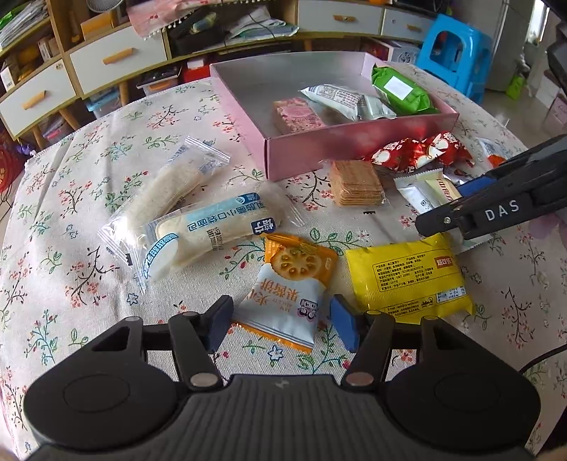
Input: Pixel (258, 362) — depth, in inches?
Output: 5.6 in.
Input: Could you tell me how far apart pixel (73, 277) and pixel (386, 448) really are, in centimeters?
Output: 22.8 cm.
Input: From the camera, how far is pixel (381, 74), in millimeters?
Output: 275 mm.
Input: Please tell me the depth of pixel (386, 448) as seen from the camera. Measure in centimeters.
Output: 3.6 cm.
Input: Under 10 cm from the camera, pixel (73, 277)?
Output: Nope.
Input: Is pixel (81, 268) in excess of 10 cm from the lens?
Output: Yep.
